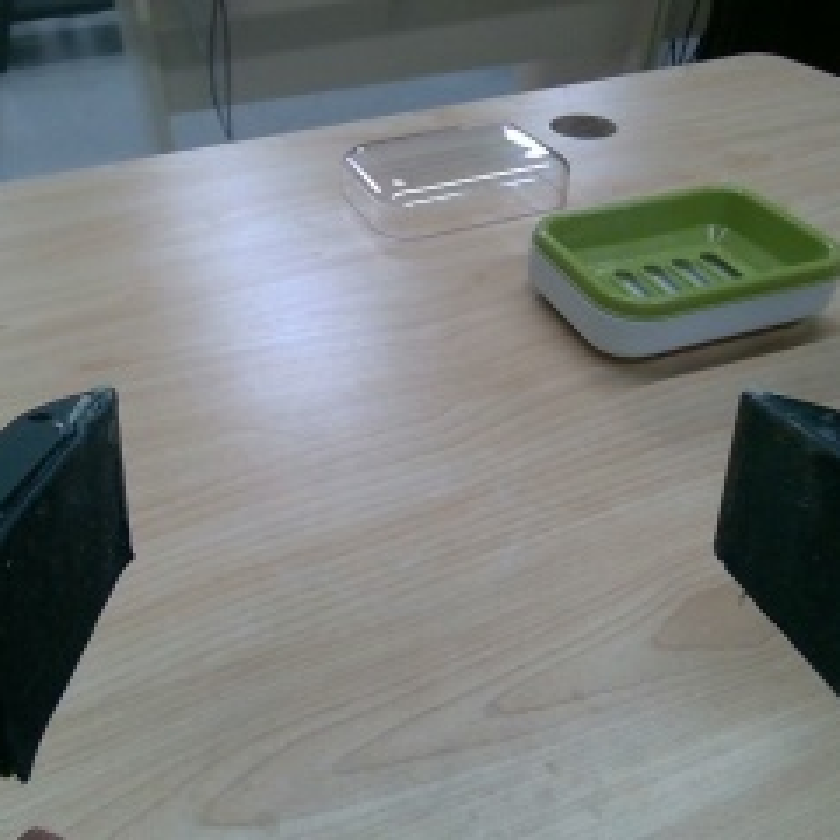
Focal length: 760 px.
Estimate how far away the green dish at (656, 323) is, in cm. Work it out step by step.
Real size ≈ 14.0 cm
Opposite edges: (541, 296), (837, 242)
Apparent size = √((837 - 541)² + (296 - 242)²) = 301 px
Distance from the camera = focal length × real size / apparent size = 760 × 14.0 / 301 = 35.3 cm
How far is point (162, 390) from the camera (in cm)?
35.6
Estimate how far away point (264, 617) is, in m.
0.259
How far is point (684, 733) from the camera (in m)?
0.222
